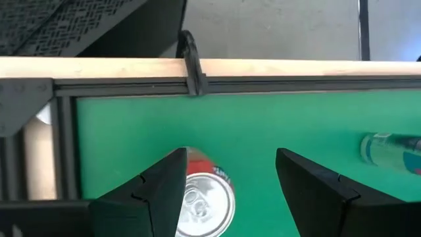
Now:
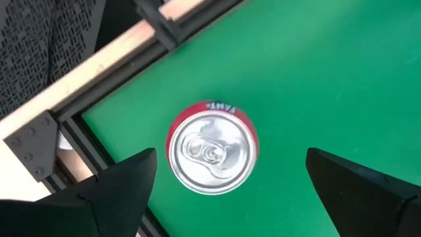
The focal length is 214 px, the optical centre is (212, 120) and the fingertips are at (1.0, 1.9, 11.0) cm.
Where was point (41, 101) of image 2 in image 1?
[45, 65]
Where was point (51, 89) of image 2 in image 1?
[61, 61]
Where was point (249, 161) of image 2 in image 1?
[222, 226]
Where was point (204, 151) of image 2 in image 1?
[195, 204]
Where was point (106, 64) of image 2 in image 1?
[129, 73]
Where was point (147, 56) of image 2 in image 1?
[169, 88]
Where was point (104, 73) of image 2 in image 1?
[124, 79]
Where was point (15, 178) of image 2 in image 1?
out of view
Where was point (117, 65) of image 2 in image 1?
[139, 80]
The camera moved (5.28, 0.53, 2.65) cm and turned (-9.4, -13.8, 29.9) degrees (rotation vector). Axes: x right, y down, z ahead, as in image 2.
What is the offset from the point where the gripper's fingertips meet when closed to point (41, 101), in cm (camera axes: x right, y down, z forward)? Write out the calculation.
Match in image 1: (45, 65)
Lens distortion: small
With the camera's turn undone = (45, 65) rotated by (9.4, 13.8, -29.9) degrees = (100, 108)
Shift in x = 100 - 41 = 59 px
Pixels from centre = 100 - 212 = -112 px
Depth = (focal length · move right - pixels from centre · move ahead) / shift = (214 · 5.28 - (-112) · 2.65) / 59 = (1129.92 - (-296.8)) / 59 = 1426.72 / 59 = 24.2 cm
Right of the camera ≈ -19.6 cm
Down from the camera ≈ -2.2 cm
From the fingertips = (right, down, depth) - fingertips = (-19.6, -2.2, 24.2) - (1.0, 1.9, 11.0) = (-20.6, -4.1, 13.2) cm
Between the fingers? no
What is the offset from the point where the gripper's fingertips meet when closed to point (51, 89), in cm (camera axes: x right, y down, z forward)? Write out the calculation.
Match in image 1: (61, 61)
Lens distortion: small
With the camera's turn undone = (61, 61) rotated by (9.4, 13.8, -29.9) degrees = (108, 98)
Shift in x = 108 - 51 = 57 px
Pixels from centre = 108 - 212 = -104 px
Depth = (focal length · move right - pixels from centre · move ahead) / shift = (214 · 5.28 - (-104) · 2.65) / 57 = (1129.92 - (-275.6)) / 57 = 1405.52 / 57 = 24.7 cm
Right of the camera ≈ -18.9 cm
Down from the camera ≈ -3.6 cm
From the fingertips = (right, down, depth) - fingertips = (-18.9, -3.6, 24.7) - (1.0, 1.9, 11.0) = (-19.9, -5.5, 13.7) cm
Between the fingers? no
